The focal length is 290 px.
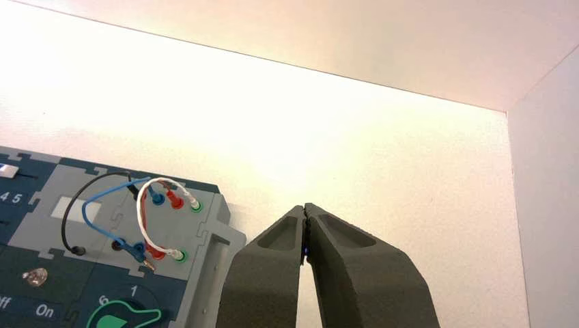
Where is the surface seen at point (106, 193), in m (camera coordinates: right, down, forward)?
(-0.203, 0.034, 0.322)

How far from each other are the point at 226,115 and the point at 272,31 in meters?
0.170

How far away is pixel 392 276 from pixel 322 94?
486 mm

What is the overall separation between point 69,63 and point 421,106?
2.175 feet

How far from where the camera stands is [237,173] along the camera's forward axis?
451 millimetres

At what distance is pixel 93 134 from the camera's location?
0.473m

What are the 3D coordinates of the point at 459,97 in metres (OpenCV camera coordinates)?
(0.314, -0.119, 0.527)

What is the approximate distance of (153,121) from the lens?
0.490 metres

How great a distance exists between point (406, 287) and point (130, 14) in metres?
0.685

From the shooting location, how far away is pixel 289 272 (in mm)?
75

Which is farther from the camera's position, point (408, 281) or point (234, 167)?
point (234, 167)

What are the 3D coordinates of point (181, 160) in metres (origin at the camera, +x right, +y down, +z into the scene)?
(-0.168, -0.002, 0.457)

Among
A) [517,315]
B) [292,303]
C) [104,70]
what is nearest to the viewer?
[292,303]

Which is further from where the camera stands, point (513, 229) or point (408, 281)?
point (513, 229)

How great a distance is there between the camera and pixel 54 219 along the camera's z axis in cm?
31.9

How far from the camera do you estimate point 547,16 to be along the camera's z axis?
1.256 ft

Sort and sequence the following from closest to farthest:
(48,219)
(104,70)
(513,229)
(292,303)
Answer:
(292,303), (48,219), (513,229), (104,70)

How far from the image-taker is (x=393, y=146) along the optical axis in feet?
1.597

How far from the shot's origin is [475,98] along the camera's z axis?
0.519 metres

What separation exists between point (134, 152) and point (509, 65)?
606 mm

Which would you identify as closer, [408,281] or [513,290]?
[408,281]

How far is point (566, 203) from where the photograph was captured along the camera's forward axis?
367mm

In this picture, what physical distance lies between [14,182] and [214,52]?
1.245ft
